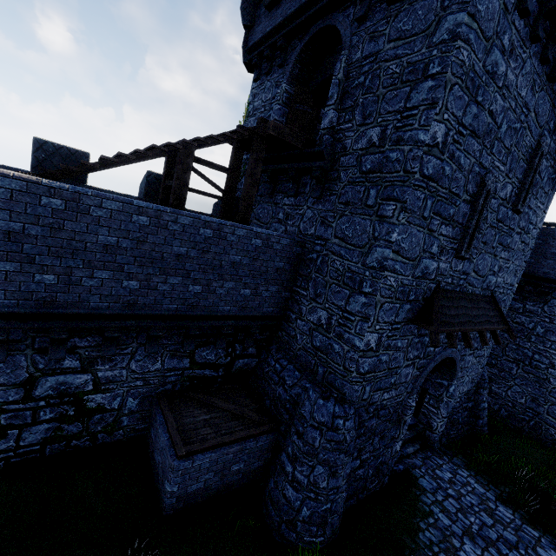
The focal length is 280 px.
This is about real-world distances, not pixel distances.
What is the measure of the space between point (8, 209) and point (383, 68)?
345 inches

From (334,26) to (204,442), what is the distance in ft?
40.9

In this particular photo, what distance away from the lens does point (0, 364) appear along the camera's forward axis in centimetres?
589

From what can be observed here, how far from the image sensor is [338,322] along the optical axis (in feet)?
24.5

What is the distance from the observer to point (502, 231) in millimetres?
9469

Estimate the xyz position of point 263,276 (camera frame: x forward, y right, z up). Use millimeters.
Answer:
(8359, -431, 39)

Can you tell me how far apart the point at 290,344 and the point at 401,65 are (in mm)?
7983

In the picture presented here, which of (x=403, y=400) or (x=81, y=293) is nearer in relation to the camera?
(x=81, y=293)

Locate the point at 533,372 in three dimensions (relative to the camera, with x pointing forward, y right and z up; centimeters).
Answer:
(1467, 1350, -497)

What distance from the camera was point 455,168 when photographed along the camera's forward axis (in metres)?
6.81

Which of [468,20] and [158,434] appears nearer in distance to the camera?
[468,20]

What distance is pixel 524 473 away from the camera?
9.63 metres

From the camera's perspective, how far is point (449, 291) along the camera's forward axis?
845 centimetres

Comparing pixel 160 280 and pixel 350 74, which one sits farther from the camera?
pixel 350 74

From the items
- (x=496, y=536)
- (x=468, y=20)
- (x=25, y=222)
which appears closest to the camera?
(x=25, y=222)

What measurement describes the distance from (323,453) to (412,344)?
3924 millimetres

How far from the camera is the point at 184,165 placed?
23.7 feet

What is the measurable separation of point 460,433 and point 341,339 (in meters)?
9.70

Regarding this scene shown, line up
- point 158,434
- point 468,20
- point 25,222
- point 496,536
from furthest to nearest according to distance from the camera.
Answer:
point 496,536, point 158,434, point 468,20, point 25,222

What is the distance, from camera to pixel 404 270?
22.4 feet

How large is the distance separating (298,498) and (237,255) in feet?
20.2

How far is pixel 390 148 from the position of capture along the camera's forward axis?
262 inches

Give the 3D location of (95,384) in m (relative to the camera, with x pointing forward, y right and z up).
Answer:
(7.06, -4.64, -2.70)
